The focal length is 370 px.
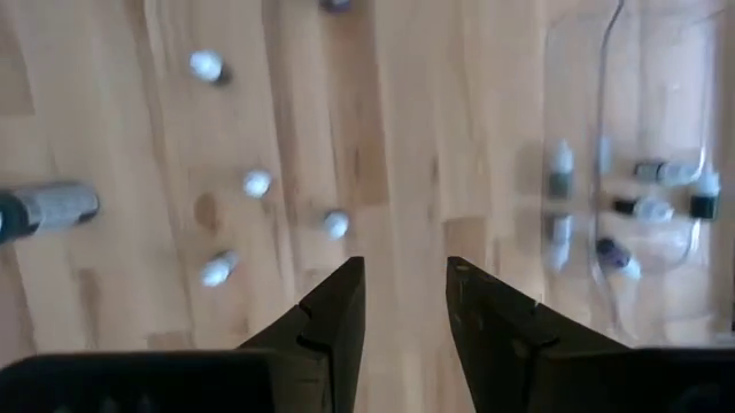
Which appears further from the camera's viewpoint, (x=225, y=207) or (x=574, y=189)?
(x=574, y=189)

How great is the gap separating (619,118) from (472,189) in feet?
0.47

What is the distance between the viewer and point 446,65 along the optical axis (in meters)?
0.31

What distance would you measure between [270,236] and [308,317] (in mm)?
257

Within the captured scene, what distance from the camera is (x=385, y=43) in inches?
11.82

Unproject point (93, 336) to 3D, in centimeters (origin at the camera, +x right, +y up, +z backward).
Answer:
(-23.9, -11.1, -31.5)

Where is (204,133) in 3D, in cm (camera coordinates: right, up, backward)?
(-13.6, 6.0, -29.9)

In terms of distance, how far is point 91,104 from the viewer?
0.949 feet

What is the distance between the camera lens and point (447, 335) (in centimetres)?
33.9

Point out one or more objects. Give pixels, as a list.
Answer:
- clear bin (626, 137)

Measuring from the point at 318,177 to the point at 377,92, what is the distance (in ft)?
0.28

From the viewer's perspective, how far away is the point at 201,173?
0.996ft

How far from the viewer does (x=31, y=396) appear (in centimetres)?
3.6

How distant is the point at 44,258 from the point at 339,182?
0.25 metres

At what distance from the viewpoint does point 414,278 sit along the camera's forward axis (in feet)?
1.08

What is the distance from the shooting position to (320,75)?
0.983 ft

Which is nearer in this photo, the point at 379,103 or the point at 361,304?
the point at 361,304

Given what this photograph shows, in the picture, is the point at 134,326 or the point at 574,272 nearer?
the point at 134,326
